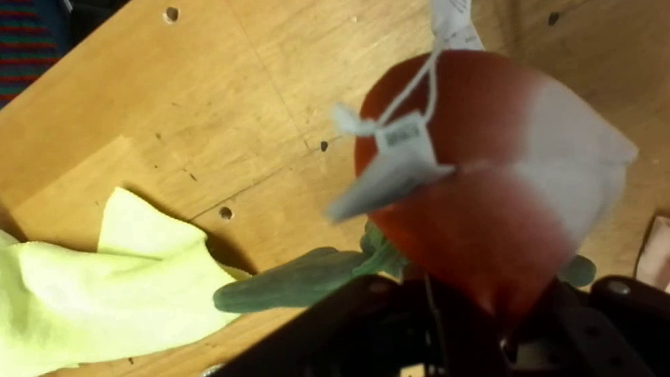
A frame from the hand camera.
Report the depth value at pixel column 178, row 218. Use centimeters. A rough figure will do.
37
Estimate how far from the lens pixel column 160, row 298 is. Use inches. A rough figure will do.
14
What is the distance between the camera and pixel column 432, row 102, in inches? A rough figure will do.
4
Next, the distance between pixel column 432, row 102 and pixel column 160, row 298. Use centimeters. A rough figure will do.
30
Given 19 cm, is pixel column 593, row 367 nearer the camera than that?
yes
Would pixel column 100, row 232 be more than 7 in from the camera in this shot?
yes
